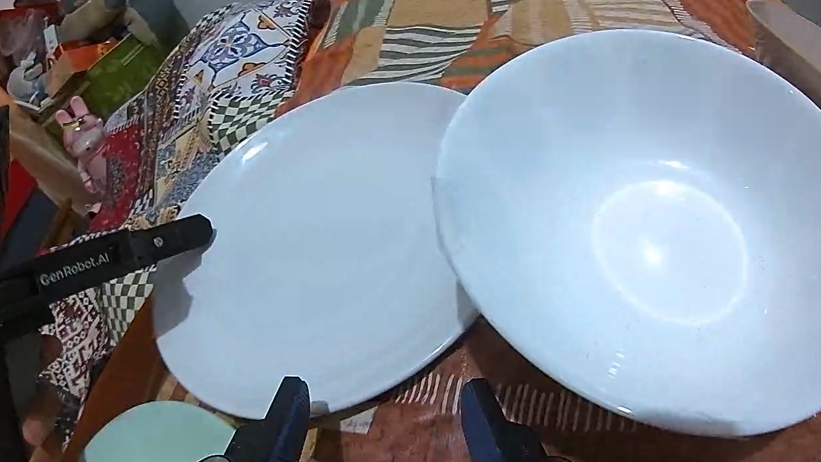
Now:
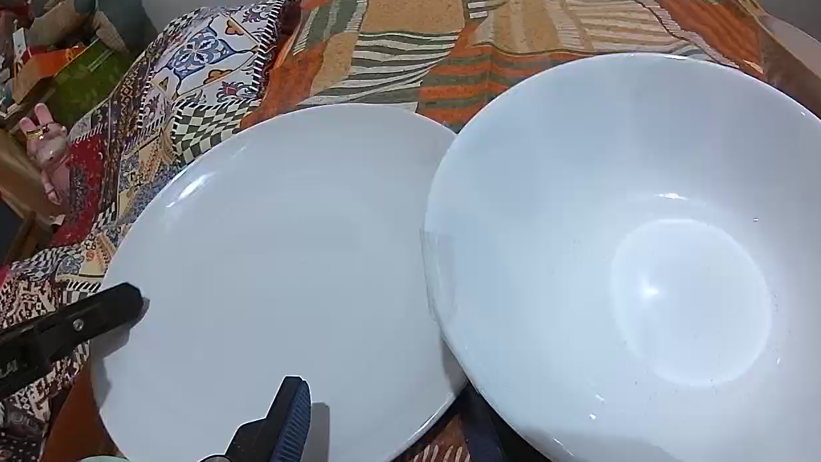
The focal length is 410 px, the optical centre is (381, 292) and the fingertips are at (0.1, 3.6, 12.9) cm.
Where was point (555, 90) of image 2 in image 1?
[556, 61]
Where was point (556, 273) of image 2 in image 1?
[553, 226]
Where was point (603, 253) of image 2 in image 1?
[599, 212]
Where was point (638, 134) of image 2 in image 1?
[632, 107]
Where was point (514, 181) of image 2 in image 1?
[515, 146]
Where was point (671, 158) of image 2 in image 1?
[664, 128]
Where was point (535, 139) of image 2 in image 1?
[538, 107]
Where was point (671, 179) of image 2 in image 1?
[663, 147]
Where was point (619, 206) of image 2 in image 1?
[616, 170]
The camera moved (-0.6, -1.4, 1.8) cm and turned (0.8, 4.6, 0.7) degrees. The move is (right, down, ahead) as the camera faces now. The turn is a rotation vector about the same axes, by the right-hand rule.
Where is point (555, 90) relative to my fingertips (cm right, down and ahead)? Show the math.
Same point in image 1: (556, 61)
Lens distortion: too large to triangulate
Estimated depth ≈ 11.3 cm
Right of the camera ≈ 5.6 cm
Down from the camera ≈ -6.6 cm
Offset = (right, down, depth) − fingertips = (5.6, -6.6, 11.3) − (0.1, 3.6, 12.9) = (5.5, -10.2, -1.6) cm
Between the fingers? no
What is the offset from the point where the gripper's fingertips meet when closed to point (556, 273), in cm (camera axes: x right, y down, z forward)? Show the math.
Same point in image 1: (553, 226)
Lens distortion: small
Corrected for the turn = (553, 226) rotated by (-0.8, -4.6, -0.7) degrees = (514, 232)
Disparity in x = 514 − 556 = -42 px
Pixels from centre = 514 − 381 = 133 px
Depth = (focal length × move right − pixels from centre × move ahead) / disparity = (410 × (-0.6) − 133 × 1.8) / (-42) = (-246 − 239.4) / (-42) = -485.4 / (-42) = 11.6 cm
Right of the camera ≈ 5.2 cm
Down from the camera ≈ -0.6 cm
Offset = (right, down, depth) − fingertips = (5.2, -0.6, 11.6) − (0.1, 3.6, 12.9) = (5.1, -4.2, -1.3) cm
Between the fingers? no
